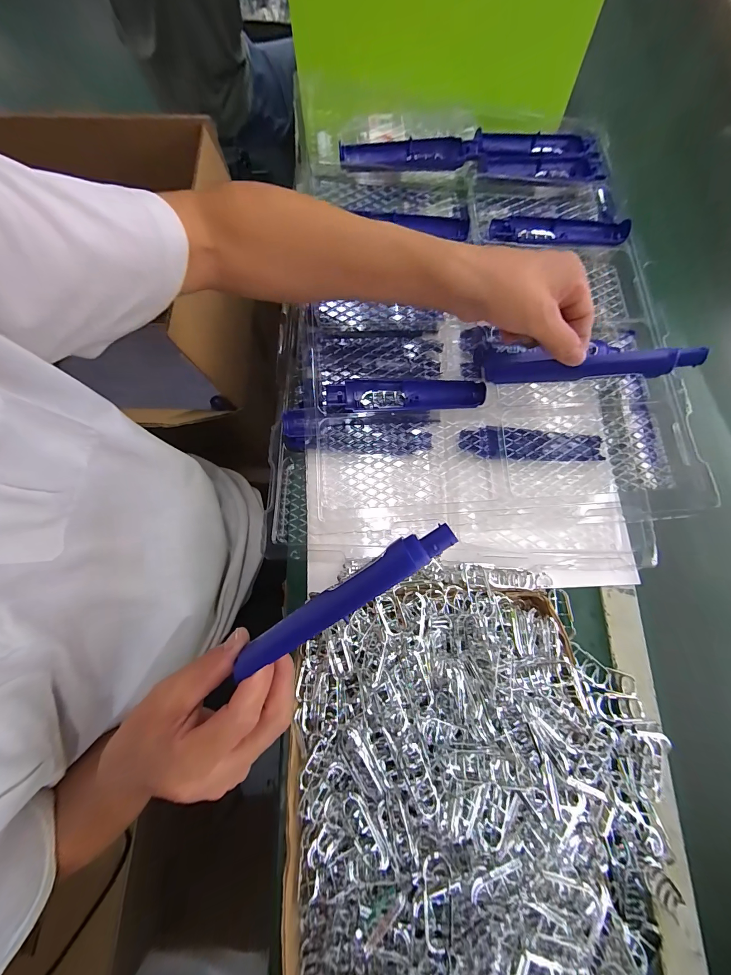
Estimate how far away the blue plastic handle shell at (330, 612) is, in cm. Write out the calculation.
Opposite edges: (232, 672), (449, 528)
True size ≈ 16.9 cm
Size in the image = sqrt((449 - 232)^2 + (672 - 528)^2) = 260 px
Focal length ≈ 340 px
Depth = focal length * true size / size in the image = 340 * 16.9 / 260 = 22.1 cm
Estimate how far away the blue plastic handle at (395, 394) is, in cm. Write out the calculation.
Opposite edges: (323, 396), (486, 396)
True size ≈ 18.3 cm
Size in the image = 486 - 323 = 163 px
Depth = focal length * true size / size in the image = 340 * 18.3 / 163 = 38.2 cm
